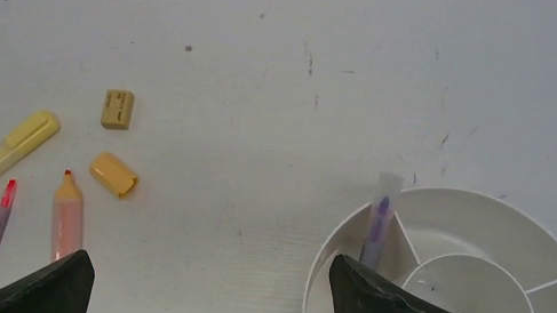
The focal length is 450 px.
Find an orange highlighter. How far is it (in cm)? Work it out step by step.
Pixel: (66, 231)
Edges: (53, 215), (82, 215)
Size in the image = 82 - 53 = 29 px
Actual size ~ 2.5 cm
Depth = focal length * actual size / size in the image = 450 * 2.5 / 29 = 38.8 cm
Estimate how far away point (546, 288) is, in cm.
24.5
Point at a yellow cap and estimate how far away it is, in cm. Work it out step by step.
Pixel: (108, 168)
Edges: (103, 183), (123, 163)
Size in the image = sqrt((123 - 103)**2 + (183 - 163)**2) = 28 px
Actual size ~ 2.3 cm
Depth = focal length * actual size / size in the image = 450 * 2.3 / 28 = 37.0 cm
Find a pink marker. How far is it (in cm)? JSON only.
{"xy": [1, 214], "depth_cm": 37.8}
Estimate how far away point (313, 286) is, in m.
0.307
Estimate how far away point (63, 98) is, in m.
0.410
